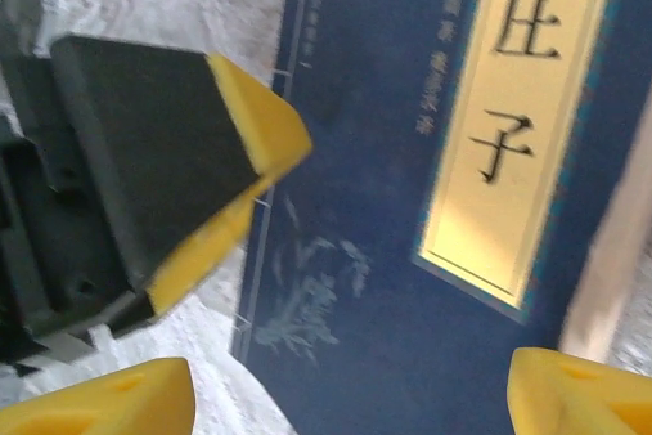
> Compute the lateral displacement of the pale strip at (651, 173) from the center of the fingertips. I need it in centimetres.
right: 6.8 centimetres
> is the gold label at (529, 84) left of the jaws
no
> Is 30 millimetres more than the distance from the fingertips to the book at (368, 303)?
no
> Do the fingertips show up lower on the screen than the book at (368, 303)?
yes
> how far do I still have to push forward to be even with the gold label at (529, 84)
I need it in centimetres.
5.1 centimetres
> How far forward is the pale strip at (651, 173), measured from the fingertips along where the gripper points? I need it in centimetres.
3.2 centimetres
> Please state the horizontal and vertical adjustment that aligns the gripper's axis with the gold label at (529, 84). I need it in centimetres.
right: 4.4 centimetres / up: 4.2 centimetres
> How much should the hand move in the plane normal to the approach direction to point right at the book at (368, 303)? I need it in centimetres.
right: 0.7 centimetres / down: 3.0 centimetres
